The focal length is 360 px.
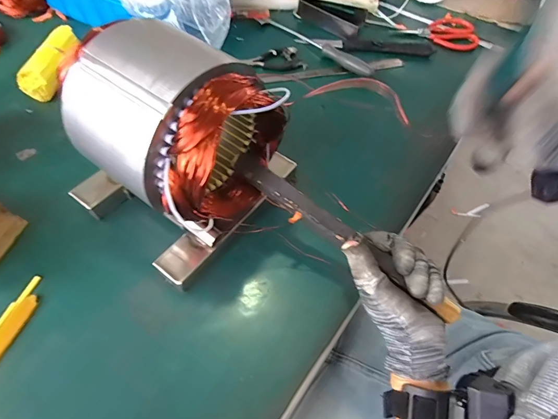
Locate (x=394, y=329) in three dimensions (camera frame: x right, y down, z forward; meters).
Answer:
(0.102, 0.105, 0.311)

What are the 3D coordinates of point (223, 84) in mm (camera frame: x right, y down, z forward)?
(-45, -103, 292)

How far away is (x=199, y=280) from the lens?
1.285 ft

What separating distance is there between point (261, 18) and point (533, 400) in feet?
2.182

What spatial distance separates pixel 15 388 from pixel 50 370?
28 mm

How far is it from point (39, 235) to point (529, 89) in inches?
18.94

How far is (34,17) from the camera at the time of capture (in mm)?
641

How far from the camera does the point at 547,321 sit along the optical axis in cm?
47.9

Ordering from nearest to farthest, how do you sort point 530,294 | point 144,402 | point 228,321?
1. point 144,402
2. point 228,321
3. point 530,294

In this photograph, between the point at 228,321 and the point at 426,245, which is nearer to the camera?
the point at 228,321

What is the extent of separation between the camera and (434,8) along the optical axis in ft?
2.233

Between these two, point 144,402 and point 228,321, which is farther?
point 228,321

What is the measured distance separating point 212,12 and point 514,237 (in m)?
1.212

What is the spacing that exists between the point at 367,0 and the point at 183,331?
662 mm

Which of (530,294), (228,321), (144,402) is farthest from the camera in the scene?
(530,294)

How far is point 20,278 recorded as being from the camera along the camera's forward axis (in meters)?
0.384

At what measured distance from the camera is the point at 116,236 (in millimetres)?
412

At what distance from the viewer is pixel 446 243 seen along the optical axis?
3.661 feet

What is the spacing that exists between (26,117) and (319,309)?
0.474 m

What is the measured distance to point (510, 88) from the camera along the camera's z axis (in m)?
0.235

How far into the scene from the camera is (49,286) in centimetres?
38.0

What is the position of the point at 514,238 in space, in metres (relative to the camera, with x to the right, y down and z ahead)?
(0.829, 0.103, 1.207)
